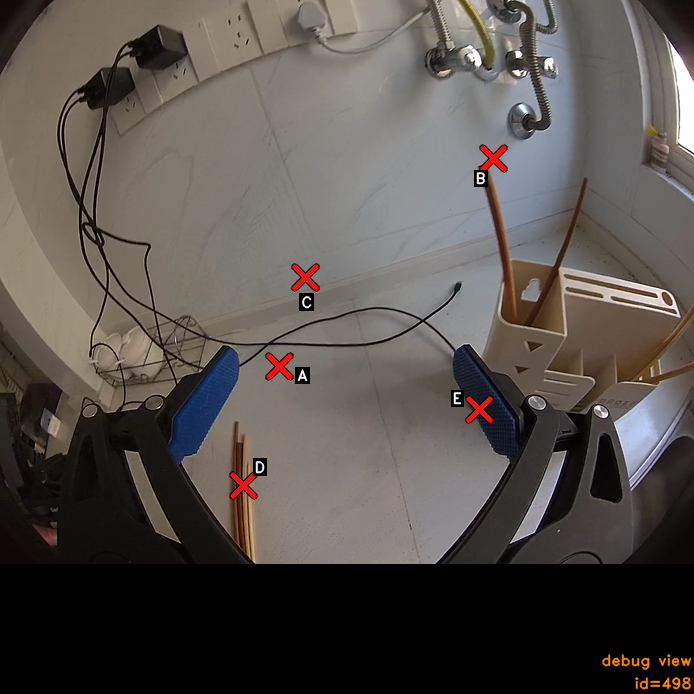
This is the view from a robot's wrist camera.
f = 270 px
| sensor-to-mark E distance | 8 centimetres. |
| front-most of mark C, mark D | Mark D. |
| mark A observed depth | 39 centimetres. |
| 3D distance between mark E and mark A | 36 centimetres. |
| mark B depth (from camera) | 35 centimetres. |
